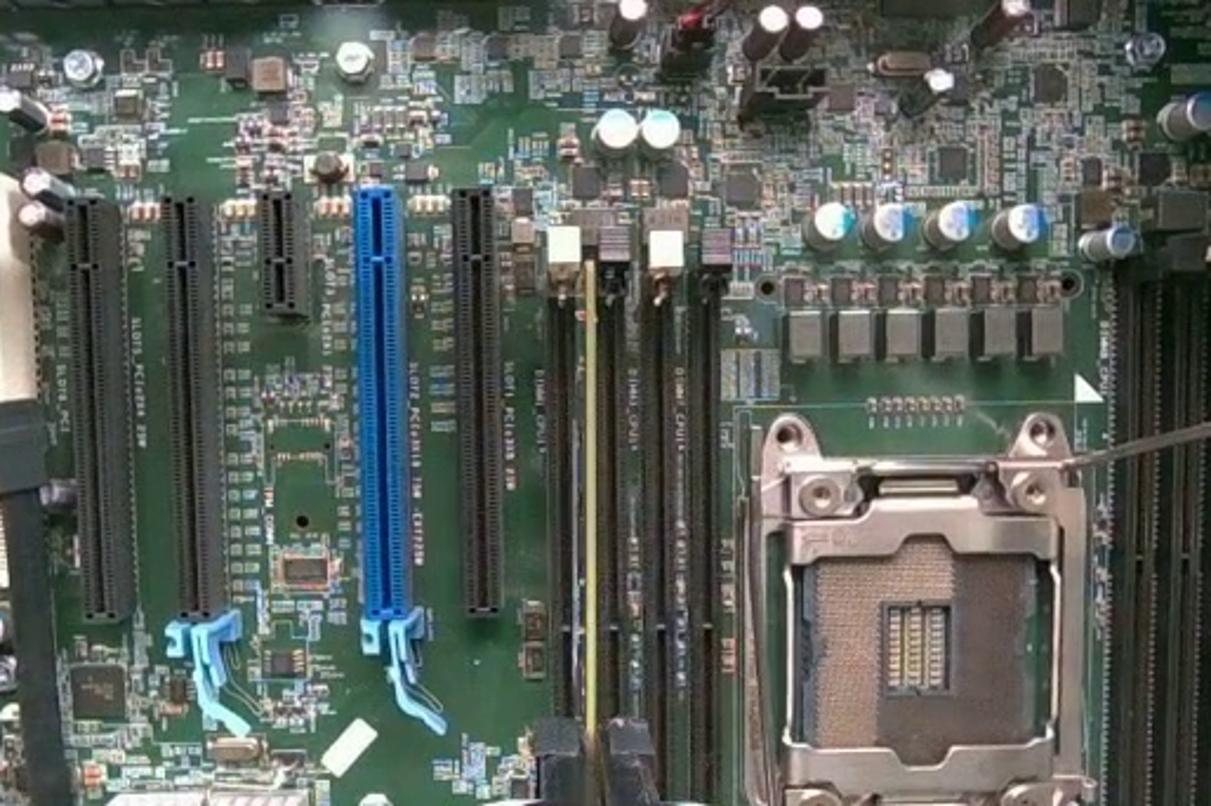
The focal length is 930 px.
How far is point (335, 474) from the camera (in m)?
0.206
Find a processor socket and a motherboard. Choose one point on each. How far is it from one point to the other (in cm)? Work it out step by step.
Processor socket: pixel (922, 628), depth ≈ 20.7 cm
Motherboard: pixel (507, 366), depth ≈ 20.5 cm
Gap across the image ≈ 11.0 cm
Depth gap = 20.7 - 20.5 = 0.2 cm
Distance = sqrt(gap across the image^2 + depth gap^2) = sqrt(11.0^2 + 0.2^2) = 11.0 cm
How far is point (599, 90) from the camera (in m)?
0.202
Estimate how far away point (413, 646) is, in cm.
20.8
